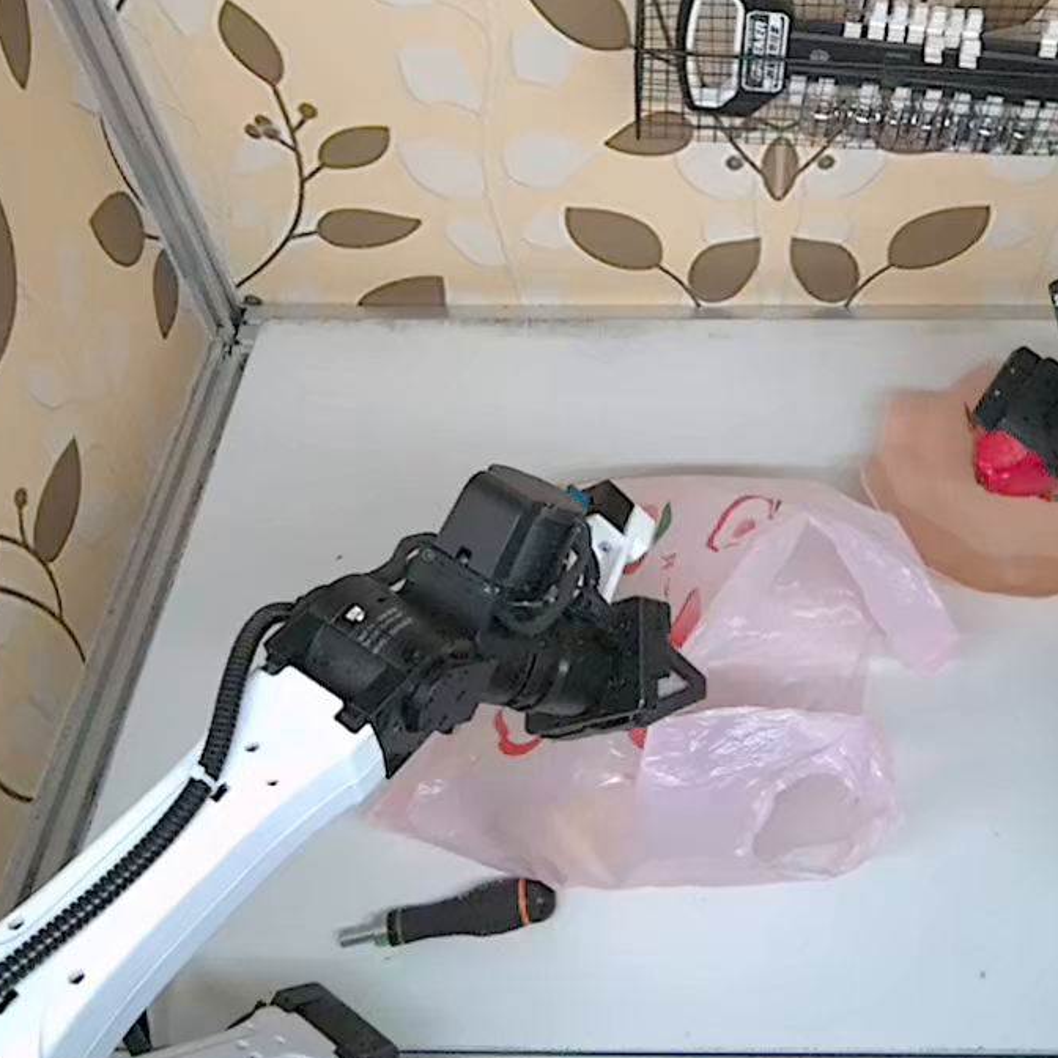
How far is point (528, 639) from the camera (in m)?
0.61
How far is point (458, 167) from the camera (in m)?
1.11
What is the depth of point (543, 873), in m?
0.81
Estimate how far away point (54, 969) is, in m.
0.42
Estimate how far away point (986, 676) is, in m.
0.96
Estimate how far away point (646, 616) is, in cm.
65.0
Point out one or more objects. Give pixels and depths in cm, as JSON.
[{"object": "black socket set holder", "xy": [743, 46], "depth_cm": 85.5}, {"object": "black orange screwdriver", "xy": [492, 907], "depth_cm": 82.0}]
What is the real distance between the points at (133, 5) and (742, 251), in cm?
59.8
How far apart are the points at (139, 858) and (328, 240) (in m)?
0.86
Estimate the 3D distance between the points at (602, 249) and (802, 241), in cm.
20.8
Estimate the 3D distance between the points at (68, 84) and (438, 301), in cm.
39.7
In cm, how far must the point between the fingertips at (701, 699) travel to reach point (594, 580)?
13.7
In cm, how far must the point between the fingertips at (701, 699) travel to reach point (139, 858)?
36.1
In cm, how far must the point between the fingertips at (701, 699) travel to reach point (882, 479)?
37.4
